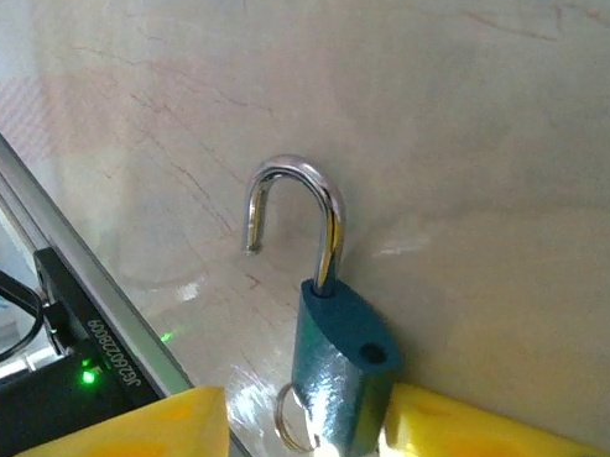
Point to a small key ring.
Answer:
[293, 418]

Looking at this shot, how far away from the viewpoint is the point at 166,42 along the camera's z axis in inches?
4.48

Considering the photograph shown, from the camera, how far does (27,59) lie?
0.201 meters

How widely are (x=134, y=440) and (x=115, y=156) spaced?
11.3cm

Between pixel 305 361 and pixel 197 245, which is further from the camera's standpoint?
pixel 197 245

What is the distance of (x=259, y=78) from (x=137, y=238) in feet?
0.320

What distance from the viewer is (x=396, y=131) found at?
7.3cm

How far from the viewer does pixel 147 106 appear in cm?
13.2

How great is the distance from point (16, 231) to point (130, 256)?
0.220m

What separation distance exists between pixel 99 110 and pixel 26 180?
0.173 meters

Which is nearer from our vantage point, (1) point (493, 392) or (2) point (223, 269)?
(1) point (493, 392)

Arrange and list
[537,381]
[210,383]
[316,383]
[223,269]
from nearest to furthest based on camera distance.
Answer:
[537,381]
[316,383]
[223,269]
[210,383]

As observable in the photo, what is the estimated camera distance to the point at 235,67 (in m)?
0.097

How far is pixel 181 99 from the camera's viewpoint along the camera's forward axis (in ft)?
0.384

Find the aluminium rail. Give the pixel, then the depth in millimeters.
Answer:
[53, 241], 269 millimeters

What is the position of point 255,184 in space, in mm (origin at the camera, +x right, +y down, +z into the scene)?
(-10, -9, 99)

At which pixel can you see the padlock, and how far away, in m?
(337, 376), 0.085 m

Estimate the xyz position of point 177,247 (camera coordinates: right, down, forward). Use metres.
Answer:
(-0.039, 0.006, 0.147)

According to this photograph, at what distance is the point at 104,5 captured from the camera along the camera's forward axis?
0.431 ft

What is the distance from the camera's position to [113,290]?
218 mm
